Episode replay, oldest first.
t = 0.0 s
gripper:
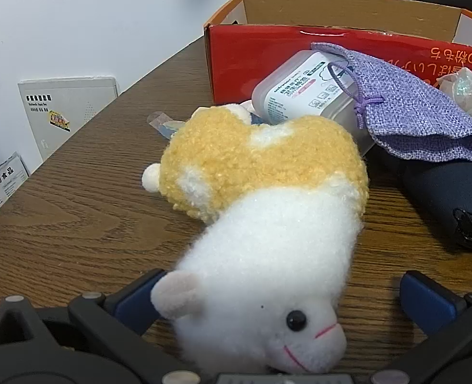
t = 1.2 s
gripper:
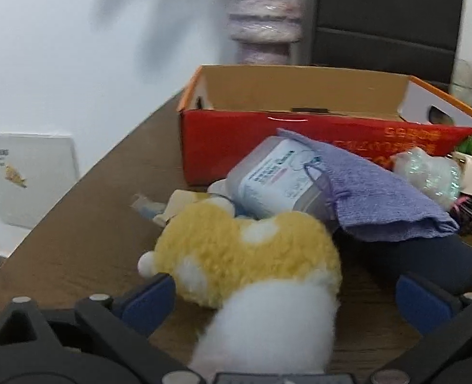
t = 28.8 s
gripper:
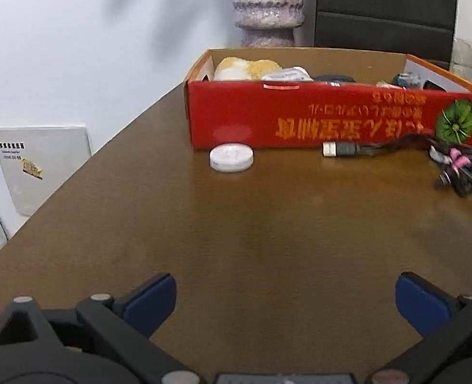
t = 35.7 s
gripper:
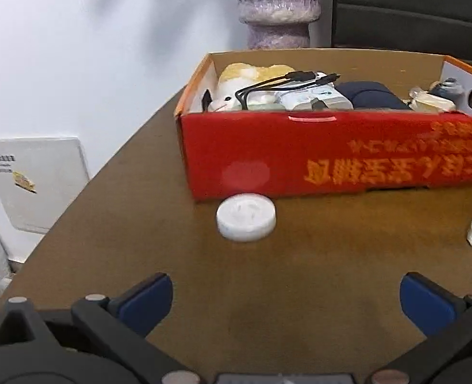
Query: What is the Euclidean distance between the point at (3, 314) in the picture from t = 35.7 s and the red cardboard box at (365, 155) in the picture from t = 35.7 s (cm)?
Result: approximately 24 cm
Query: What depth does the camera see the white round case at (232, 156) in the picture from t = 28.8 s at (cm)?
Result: approximately 33 cm
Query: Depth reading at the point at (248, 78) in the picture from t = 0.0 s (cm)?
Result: approximately 29 cm
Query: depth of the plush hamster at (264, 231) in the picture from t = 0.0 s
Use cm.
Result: approximately 12 cm
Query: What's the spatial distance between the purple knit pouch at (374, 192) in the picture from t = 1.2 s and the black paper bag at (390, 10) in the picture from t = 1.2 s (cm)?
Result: approximately 46 cm
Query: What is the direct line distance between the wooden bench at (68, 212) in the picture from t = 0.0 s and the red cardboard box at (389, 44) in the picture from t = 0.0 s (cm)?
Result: approximately 26 cm
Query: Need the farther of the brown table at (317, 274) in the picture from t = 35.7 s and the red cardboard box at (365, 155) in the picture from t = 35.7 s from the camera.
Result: the red cardboard box
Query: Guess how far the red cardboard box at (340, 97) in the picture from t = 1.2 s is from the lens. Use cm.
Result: approximately 51 cm
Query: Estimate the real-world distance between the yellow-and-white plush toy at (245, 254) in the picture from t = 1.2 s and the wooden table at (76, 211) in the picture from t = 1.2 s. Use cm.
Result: approximately 19 cm
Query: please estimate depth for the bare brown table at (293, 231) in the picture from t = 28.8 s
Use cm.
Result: approximately 25 cm
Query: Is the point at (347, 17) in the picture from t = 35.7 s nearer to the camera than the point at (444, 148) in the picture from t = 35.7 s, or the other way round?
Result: the point at (444, 148) in the picture from t = 35.7 s
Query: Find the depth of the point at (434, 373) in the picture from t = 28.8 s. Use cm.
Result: approximately 6 cm
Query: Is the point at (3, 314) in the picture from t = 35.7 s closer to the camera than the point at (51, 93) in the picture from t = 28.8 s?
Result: yes
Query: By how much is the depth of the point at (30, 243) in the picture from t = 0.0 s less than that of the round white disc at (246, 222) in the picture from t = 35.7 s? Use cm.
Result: 4 cm
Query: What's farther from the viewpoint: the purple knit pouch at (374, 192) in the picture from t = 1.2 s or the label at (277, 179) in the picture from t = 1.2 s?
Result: the label
